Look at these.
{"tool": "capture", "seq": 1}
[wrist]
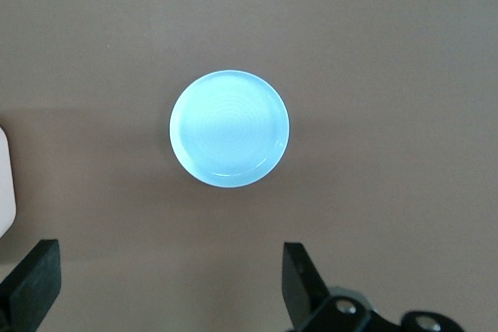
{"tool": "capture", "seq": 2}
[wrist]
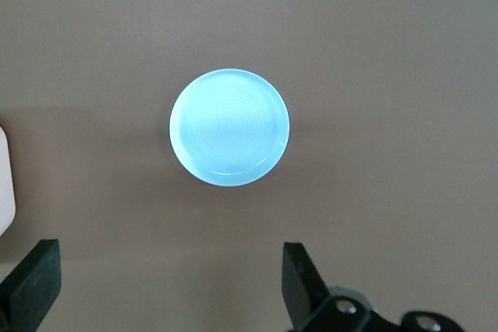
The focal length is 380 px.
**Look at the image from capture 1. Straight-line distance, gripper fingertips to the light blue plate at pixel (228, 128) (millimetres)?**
I'd put it at 442 millimeters.

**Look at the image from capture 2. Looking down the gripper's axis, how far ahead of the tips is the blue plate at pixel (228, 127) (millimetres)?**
436 millimeters in the pointing direction.

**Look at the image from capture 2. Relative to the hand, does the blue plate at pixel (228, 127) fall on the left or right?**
Right!

